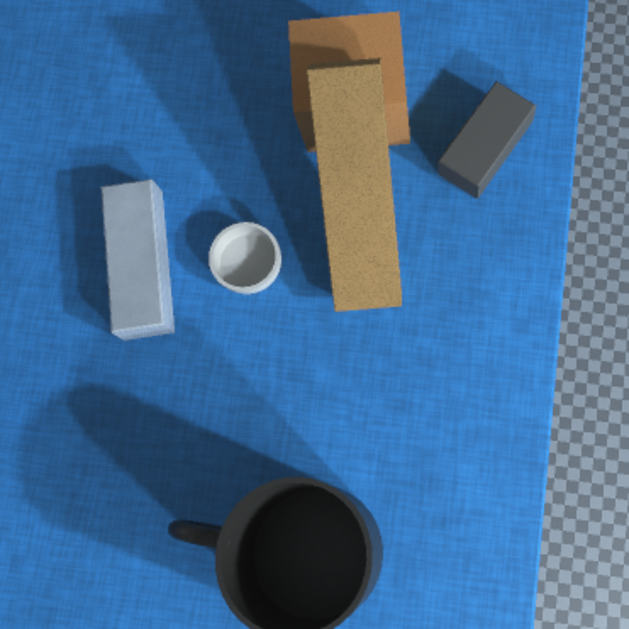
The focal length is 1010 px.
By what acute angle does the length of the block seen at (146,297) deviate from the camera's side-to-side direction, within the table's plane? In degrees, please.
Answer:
approximately 83°
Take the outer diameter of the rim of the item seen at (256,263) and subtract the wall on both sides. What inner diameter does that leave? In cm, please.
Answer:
approximately 4 cm
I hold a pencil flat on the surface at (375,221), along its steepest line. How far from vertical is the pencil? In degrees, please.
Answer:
approximately 56°
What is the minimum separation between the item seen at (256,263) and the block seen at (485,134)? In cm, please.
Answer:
approximately 11 cm
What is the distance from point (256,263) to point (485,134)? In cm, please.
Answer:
approximately 17 cm
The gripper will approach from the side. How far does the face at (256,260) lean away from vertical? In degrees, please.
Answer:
approximately 90°
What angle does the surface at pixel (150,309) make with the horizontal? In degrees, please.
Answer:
approximately 0°
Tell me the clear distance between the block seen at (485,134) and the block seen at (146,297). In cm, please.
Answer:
approximately 18 cm
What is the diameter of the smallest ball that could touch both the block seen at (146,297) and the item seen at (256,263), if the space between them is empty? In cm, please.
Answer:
approximately 3 cm
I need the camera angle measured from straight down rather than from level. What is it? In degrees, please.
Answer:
approximately 14°
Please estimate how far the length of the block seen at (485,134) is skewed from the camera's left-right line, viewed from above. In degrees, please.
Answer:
approximately 54°
